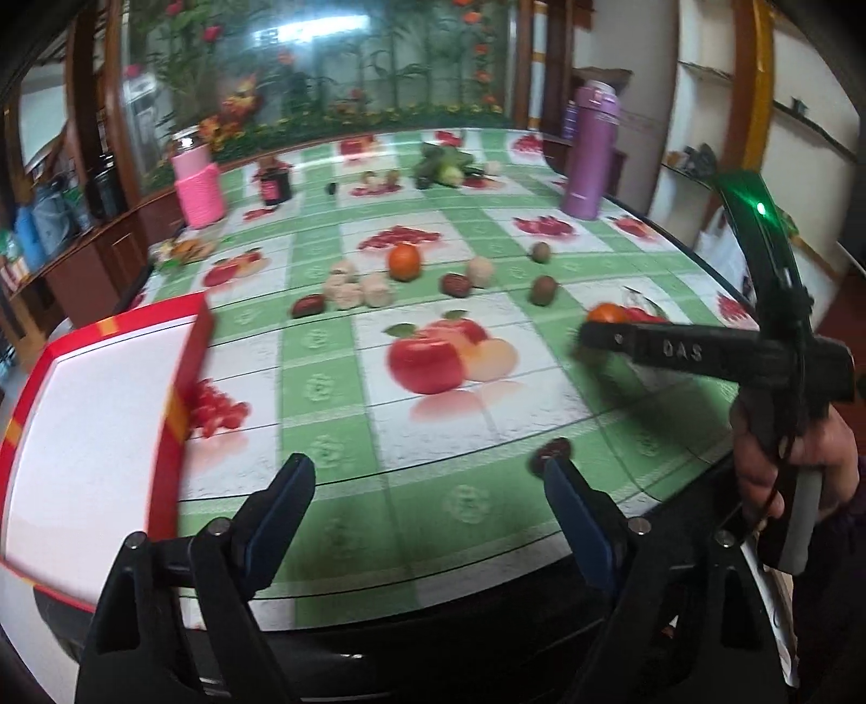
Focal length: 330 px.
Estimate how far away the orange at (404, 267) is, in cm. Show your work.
True size: about 3.5 cm
Edges: (404, 242), (404, 281)
Size in the image = 281 - 242 = 39 px
Distance = focal length * true size / size in the image = 330 * 3.5 / 39 = 29.6 cm
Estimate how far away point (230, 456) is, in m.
0.173
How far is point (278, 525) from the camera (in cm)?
7.6
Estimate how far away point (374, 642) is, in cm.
10.8
